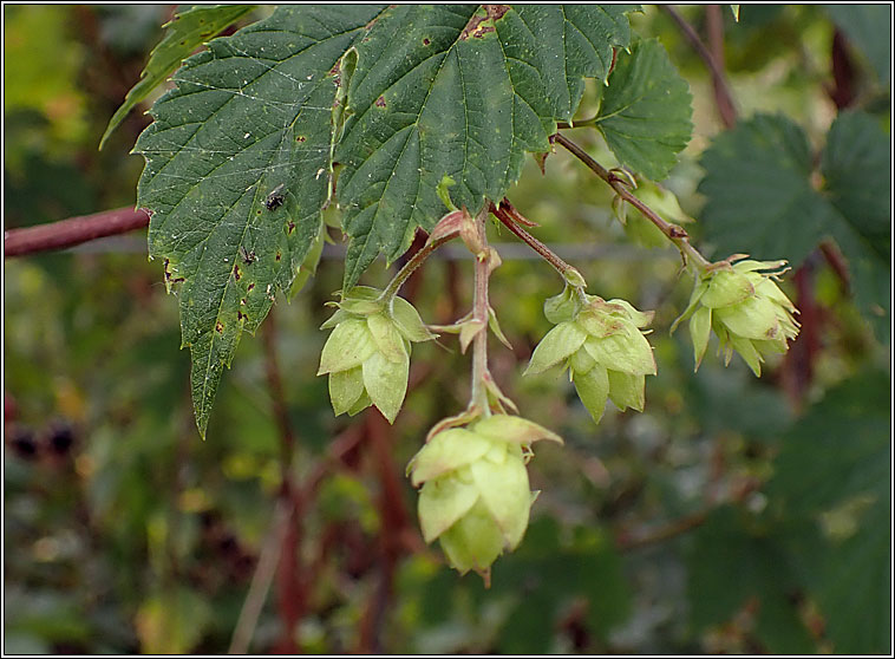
Side to side, the width of the green hop cone at pixel (476,488) is about 24 millimeters.
A string stretched from the green hop cone at pixel (476,488) to the large green leaf at pixel (245,175) would measure 76 millimeters.
The large green leaf at pixel (245,175) is at a depth of 239 millimeters.
